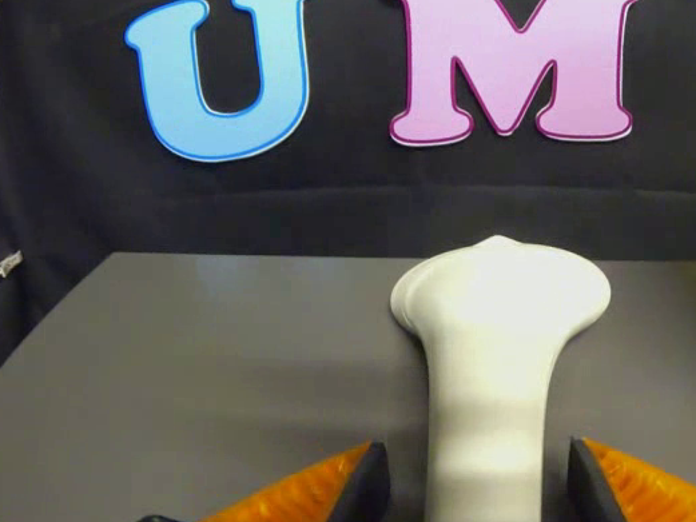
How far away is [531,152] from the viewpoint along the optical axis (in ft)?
1.966

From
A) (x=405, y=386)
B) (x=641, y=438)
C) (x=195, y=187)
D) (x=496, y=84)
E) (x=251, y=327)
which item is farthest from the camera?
(x=195, y=187)

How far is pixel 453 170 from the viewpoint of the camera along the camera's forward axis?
0.635 metres

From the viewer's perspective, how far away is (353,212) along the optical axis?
69.6cm

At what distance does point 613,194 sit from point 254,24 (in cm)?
64.8

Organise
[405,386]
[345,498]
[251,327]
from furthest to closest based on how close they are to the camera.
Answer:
[251,327], [405,386], [345,498]

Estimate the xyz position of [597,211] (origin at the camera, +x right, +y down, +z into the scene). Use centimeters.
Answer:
(40.9, -9.8, 63.7)

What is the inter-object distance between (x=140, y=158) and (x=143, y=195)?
0.077 metres

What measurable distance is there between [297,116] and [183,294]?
16.23 inches

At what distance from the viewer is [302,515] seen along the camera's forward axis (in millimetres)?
98

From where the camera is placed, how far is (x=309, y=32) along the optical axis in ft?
1.779

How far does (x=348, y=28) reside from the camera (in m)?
0.533

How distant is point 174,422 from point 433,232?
569 mm

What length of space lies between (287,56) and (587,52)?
431 millimetres

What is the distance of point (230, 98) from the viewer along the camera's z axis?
60.9cm

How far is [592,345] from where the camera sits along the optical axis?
0.622ft

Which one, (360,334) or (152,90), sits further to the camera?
(152,90)

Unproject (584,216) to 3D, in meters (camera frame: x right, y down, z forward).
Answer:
(0.387, -0.087, 0.645)

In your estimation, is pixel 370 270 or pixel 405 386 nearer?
pixel 405 386

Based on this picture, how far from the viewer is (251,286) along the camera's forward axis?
29.4 centimetres

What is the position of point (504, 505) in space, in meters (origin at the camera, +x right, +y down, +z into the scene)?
(0.041, 0.086, 0.107)

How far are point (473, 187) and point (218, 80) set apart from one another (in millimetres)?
443

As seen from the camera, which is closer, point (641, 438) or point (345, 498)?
point (345, 498)
